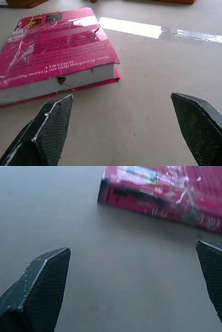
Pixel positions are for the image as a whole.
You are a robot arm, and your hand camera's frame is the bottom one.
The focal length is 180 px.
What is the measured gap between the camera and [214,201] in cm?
20.3

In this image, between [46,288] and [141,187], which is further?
[141,187]

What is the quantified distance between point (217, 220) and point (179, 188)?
0.057m

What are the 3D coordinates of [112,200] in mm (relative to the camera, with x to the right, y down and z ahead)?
(1, -54, 197)

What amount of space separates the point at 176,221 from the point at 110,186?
0.087 metres

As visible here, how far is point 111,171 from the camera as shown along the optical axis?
0.191 m

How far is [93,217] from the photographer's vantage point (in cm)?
18.9

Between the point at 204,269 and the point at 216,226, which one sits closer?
the point at 204,269

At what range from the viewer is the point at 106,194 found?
0.192 meters

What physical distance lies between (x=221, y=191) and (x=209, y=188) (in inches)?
0.71

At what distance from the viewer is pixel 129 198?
191 mm

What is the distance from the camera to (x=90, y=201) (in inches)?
8.03

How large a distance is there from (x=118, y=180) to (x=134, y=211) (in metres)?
0.040

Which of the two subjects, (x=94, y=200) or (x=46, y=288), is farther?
(x=94, y=200)

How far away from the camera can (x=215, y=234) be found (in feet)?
0.704

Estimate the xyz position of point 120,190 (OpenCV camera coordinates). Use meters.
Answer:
(0.010, -0.061, 0.186)

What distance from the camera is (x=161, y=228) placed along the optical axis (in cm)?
19.9
